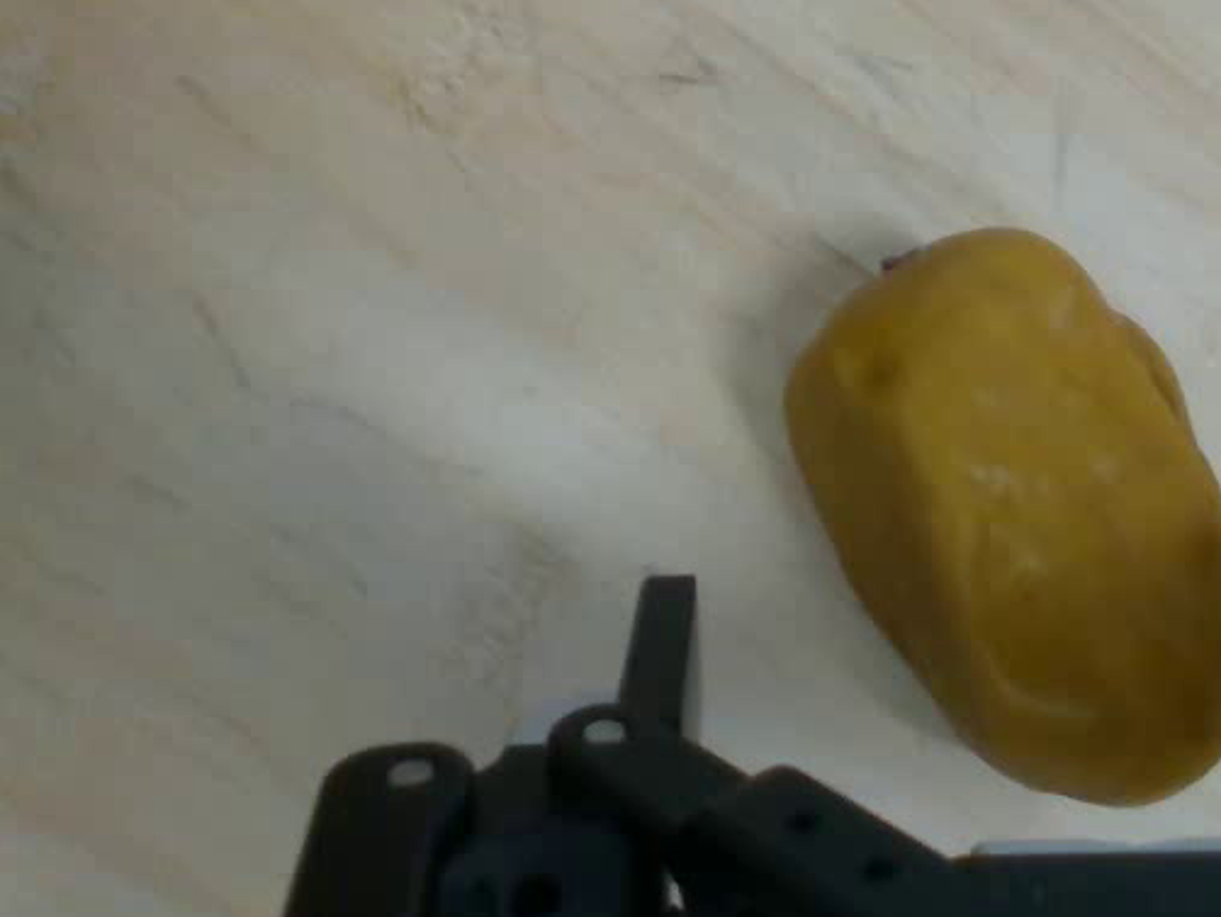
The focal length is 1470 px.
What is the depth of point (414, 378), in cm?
24.0
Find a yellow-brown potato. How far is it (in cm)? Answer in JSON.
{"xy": [1032, 507], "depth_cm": 21.0}
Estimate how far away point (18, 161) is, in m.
0.229
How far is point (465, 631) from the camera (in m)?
0.235
